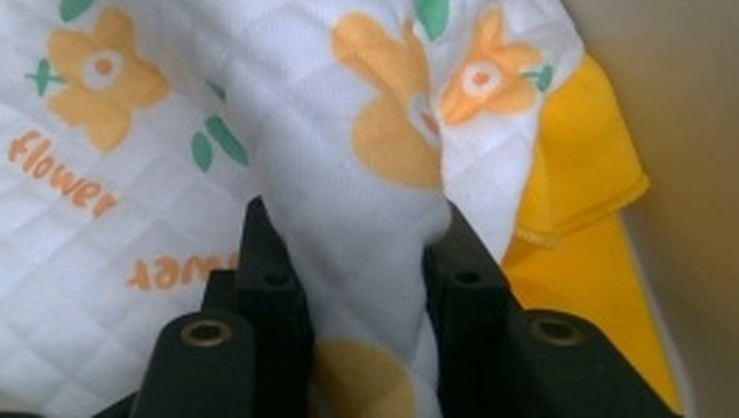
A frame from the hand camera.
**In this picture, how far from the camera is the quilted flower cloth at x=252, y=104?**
7.2 cm

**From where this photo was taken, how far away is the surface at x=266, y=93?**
7.1 cm

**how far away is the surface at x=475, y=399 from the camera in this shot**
8.1 cm

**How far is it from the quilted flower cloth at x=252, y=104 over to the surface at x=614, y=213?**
11.7 cm

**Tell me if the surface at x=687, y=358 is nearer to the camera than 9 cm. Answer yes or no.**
no

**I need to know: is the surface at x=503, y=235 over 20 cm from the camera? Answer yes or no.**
no

